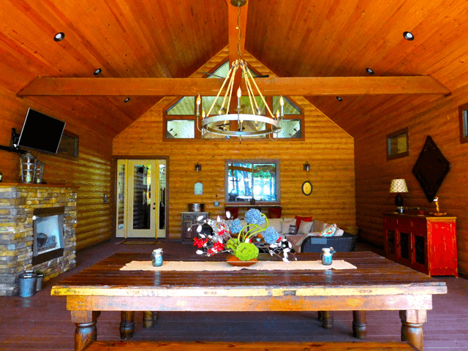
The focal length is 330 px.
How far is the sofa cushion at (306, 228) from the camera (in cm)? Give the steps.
Endpoints: (306, 221), (304, 234)
Physical span ≈ 25.9 cm
Apparent span = √((306 - 304)² + (234 - 221)²) = 13 px
Depth = focal length · physical span / apparent span = 330 · 25.9 / 13 = 657.5 cm
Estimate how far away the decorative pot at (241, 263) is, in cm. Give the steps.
Endpoints: (226, 259), (255, 263)
Physical span ≈ 20.9 cm
Apparent span = √((255 - 226)² + (263 - 259)²) = 29 px
Depth = focal length · physical span / apparent span = 330 · 20.9 / 29 = 237.8 cm
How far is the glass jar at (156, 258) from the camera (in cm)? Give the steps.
Endpoints: (157, 248), (157, 266)
Physical span ≈ 13.3 cm
Apparent span = 266 - 248 = 18 px
Depth = focal length · physical span / apparent span = 330 · 13.3 / 18 = 243.8 cm
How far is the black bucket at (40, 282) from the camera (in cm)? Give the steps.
Endpoints: (39, 271), (39, 291)
Physical span ≈ 25.6 cm
Apparent span = 291 - 271 = 20 px
Depth = focal length · physical span / apparent span = 330 · 25.6 / 20 = 422.4 cm
